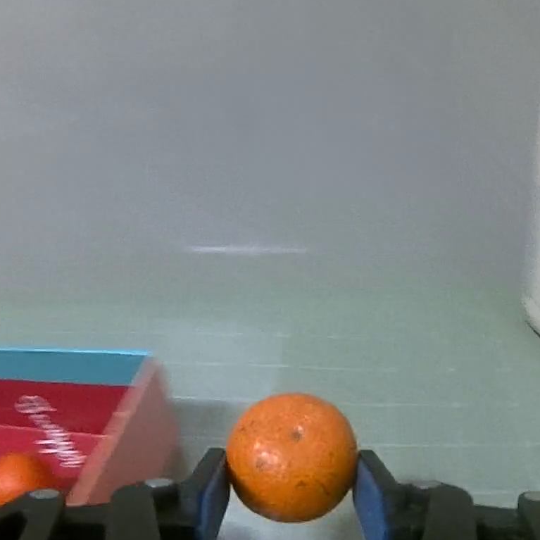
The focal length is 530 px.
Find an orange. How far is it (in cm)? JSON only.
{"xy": [291, 449], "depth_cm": 12.7}
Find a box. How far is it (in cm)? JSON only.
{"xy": [95, 411], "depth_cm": 27.3}
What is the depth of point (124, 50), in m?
0.376
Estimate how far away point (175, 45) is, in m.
0.369
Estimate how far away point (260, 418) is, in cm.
13.5
